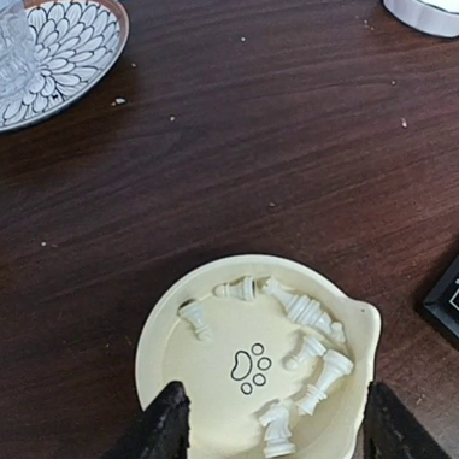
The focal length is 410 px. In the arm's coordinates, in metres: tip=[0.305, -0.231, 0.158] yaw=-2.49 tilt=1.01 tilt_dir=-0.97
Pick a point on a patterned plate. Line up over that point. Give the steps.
Patterned plate: at (78, 27)
Spot straight below the gripper: (257, 418)
Gap right in the picture ≈ -0.201 m
Gap up in the picture ≈ 0.341 m
Picture right, in the arm's axes = (cos(yaw), sin(yaw)) = (cos(-2.49), sin(-2.49)) = (-0.795, -0.606)
Picture up, in the arm's axes = (-sin(yaw), cos(yaw)) = (0.606, -0.795)
Move = gap right · picture right + gap up · picture up = -0.201 · (-0.795, -0.606) + 0.341 · (0.606, -0.795) = (0.366, -0.149) m
Target = tip + move = (0.305, -0.231) + (0.366, -0.149) = (0.671, -0.380) m
Length of the move = √(0.366² + (-0.149)²) = 0.395 m
Lined up before the move (within 0.02 m)? 0.395 ≥ 0.02, so no
